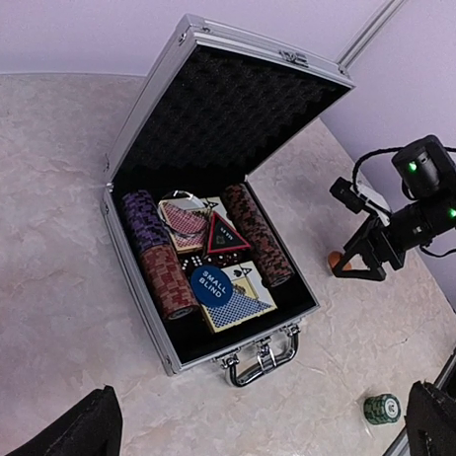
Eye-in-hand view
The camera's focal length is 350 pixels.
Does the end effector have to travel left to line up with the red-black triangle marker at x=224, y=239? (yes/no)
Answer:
yes
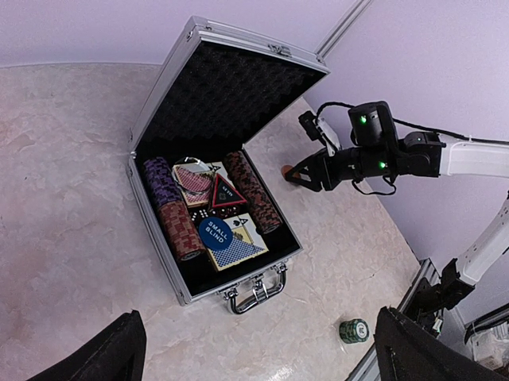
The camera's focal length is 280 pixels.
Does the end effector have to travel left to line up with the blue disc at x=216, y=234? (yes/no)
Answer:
yes
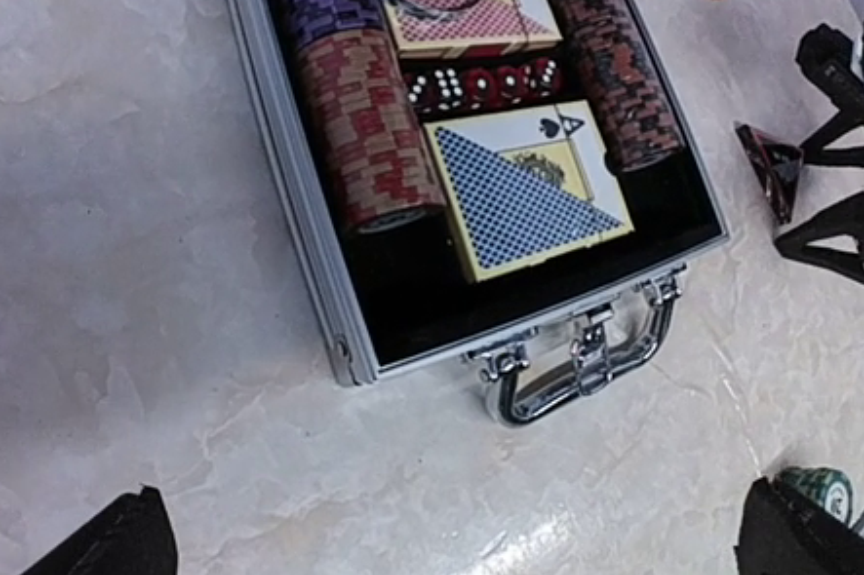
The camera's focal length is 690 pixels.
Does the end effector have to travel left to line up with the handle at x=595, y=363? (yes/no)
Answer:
no
